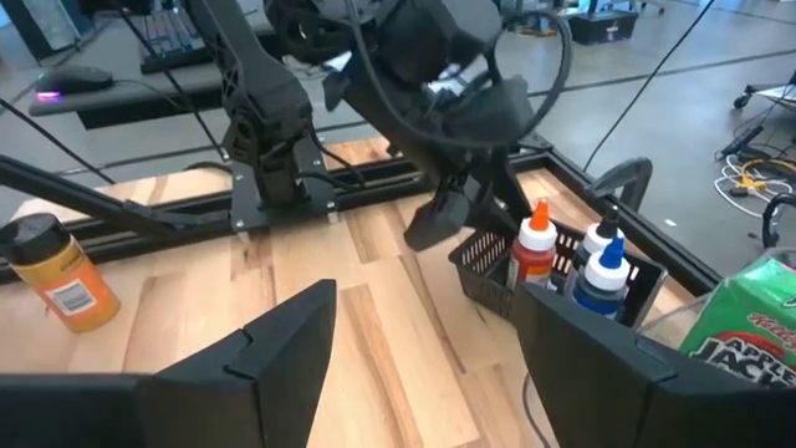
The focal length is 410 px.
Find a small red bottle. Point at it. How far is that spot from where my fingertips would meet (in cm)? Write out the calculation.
Where the fingertips would meet: at (434, 295), depth ≈ 10.9 cm
Small red bottle: at (535, 243), depth ≈ 31.6 cm
Forward = object depth − fingertip depth = 31.6 − 10.9 = 20.7 cm
Right of the fingertips ≈ 9.9 cm
Down from the fingertips ≈ -0.5 cm
Distance = √(forward² + right² + down²) = √(20.7² + 9.9² + (-0.5)²) = 23.0 cm
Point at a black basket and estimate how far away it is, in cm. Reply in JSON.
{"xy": [479, 256], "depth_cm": 40.0}
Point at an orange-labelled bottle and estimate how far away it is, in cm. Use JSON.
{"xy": [42, 253], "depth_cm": 33.3}
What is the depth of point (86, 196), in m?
0.413
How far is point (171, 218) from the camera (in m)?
0.461
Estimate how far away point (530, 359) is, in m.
0.095
